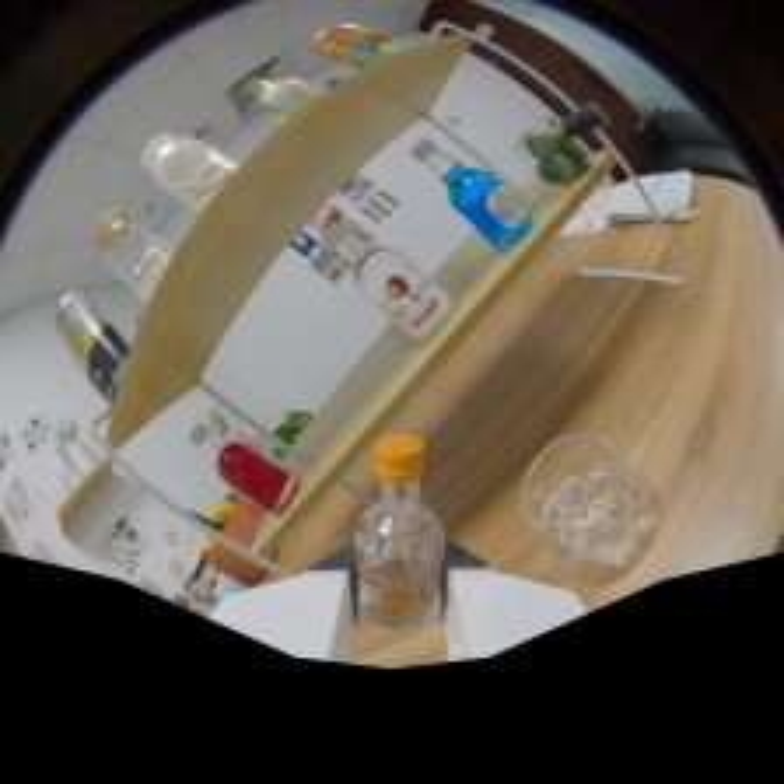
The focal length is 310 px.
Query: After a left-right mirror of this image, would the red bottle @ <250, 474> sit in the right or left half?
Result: right
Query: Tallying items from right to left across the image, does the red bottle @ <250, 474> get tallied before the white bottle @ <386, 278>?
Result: no
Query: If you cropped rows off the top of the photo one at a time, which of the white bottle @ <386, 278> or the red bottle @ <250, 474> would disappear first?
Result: the white bottle
